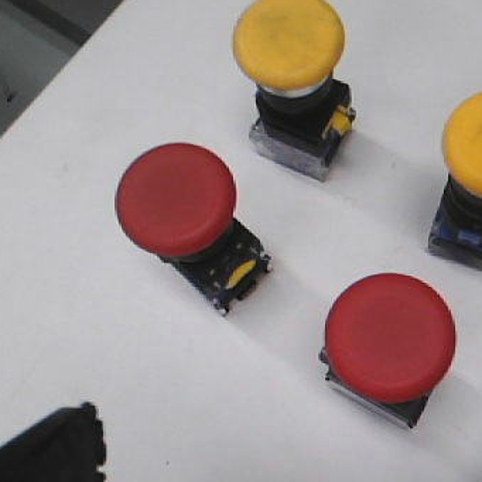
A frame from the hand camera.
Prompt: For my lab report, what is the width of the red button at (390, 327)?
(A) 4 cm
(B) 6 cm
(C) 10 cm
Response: (A)

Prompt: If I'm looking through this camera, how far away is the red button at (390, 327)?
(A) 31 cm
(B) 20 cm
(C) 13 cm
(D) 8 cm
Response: (B)

